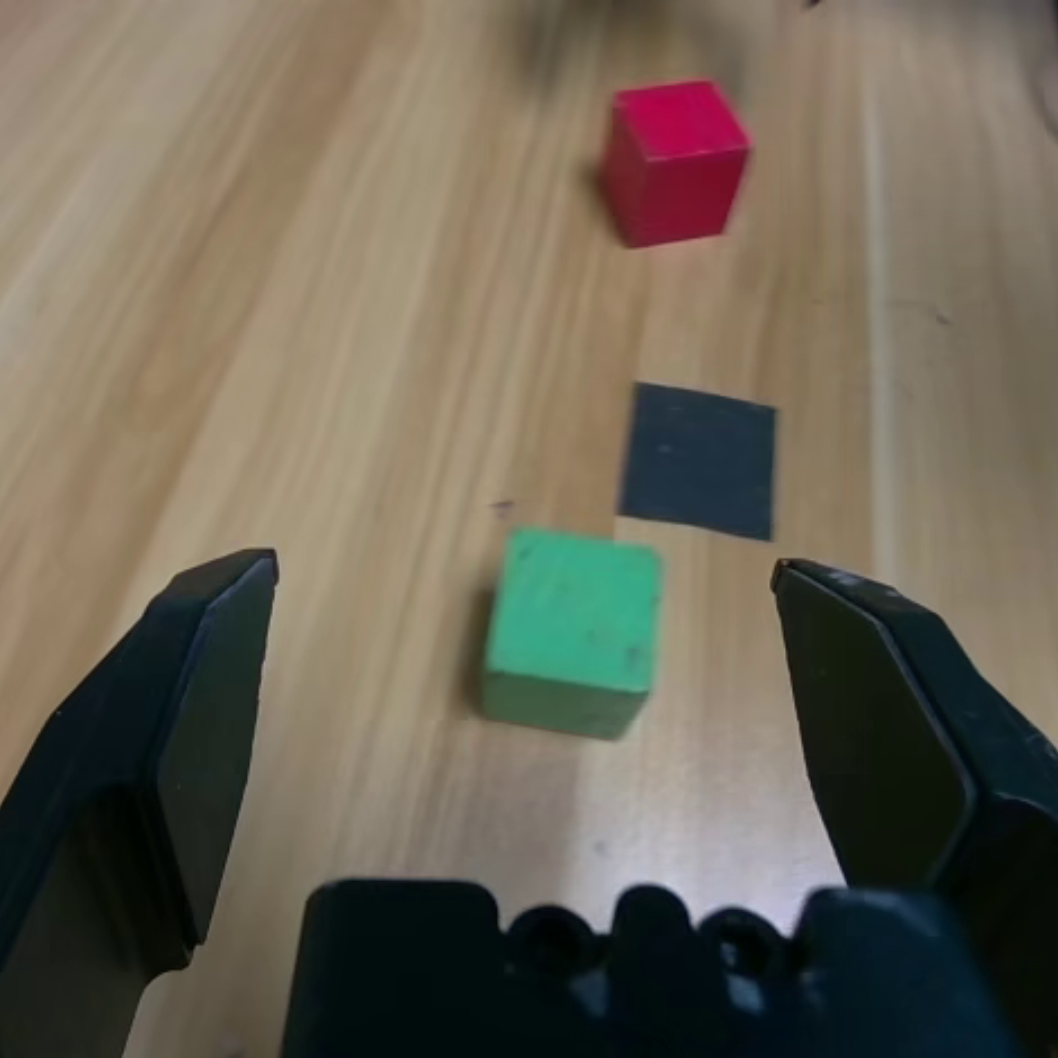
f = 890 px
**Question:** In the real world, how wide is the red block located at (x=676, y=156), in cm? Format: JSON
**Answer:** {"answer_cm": 5.0}

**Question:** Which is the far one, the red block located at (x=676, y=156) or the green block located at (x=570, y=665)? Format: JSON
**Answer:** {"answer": "red block"}

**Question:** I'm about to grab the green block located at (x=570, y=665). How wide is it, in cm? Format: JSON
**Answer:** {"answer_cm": 3.7}

